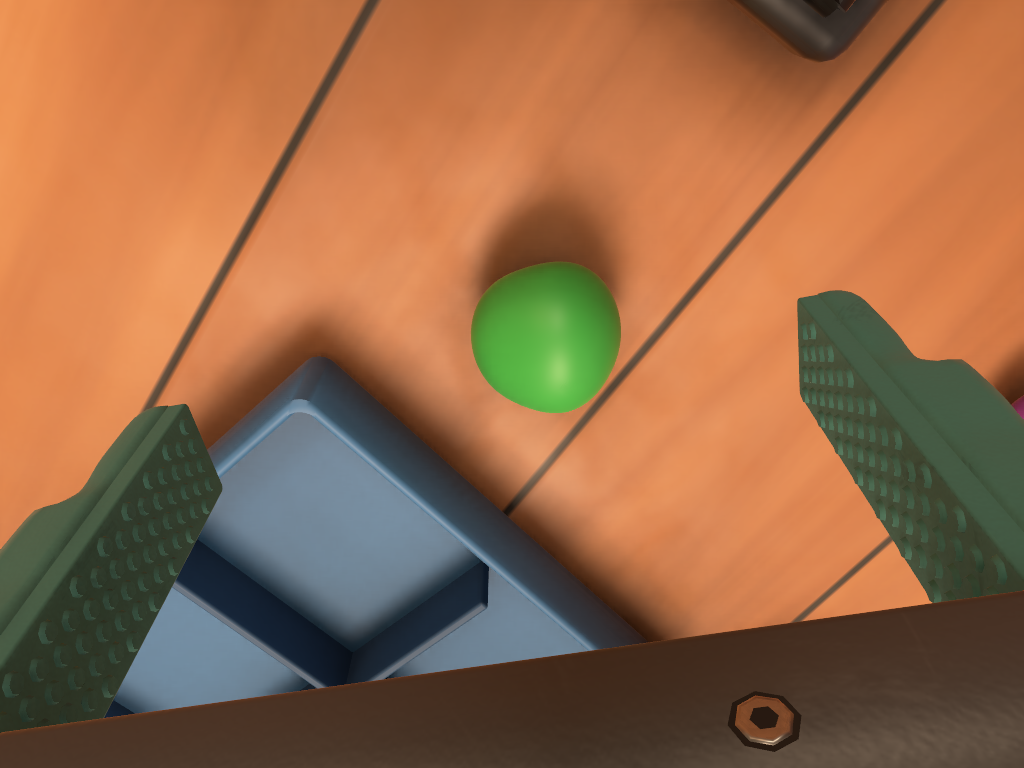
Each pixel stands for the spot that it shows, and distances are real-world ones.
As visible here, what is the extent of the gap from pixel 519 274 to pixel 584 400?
3.2 centimetres

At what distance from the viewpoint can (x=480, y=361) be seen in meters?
0.194

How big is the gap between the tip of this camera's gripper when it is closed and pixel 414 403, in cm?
7.5

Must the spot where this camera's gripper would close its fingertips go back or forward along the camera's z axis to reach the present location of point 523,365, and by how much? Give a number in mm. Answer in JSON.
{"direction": "forward", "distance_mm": 30}

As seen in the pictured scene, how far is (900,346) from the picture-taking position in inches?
4.82

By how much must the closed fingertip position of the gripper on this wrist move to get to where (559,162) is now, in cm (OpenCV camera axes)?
(1.5, -5.4, 4.1)

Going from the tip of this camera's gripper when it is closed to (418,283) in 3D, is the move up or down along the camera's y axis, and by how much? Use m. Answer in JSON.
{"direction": "up", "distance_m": 0.028}

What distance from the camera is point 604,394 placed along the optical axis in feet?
0.732

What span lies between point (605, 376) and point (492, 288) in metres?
0.033

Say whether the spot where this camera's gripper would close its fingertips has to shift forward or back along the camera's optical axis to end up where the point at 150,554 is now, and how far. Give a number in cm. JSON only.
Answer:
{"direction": "back", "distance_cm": 2.2}

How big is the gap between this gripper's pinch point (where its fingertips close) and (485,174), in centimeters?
6.7

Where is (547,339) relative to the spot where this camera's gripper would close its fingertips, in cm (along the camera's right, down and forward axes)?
(1.1, -1.2, 2.6)

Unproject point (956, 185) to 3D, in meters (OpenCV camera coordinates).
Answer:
(0.105, -0.047, 0.197)

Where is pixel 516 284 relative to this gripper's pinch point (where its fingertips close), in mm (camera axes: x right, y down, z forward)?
(5, -25, 33)

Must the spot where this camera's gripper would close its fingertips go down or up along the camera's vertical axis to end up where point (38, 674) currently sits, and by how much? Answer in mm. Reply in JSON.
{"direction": "down", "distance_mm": 33}

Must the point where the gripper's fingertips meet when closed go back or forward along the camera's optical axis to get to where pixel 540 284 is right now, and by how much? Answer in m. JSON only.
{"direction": "forward", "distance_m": 0.028}

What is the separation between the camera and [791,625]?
0.063 meters

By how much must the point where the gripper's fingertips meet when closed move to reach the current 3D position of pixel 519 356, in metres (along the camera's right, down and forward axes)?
(0.005, -0.009, 0.030)

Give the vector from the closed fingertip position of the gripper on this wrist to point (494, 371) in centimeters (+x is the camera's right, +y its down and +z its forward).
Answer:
(0.0, -0.5, 3.7)

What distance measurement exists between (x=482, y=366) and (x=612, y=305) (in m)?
0.033
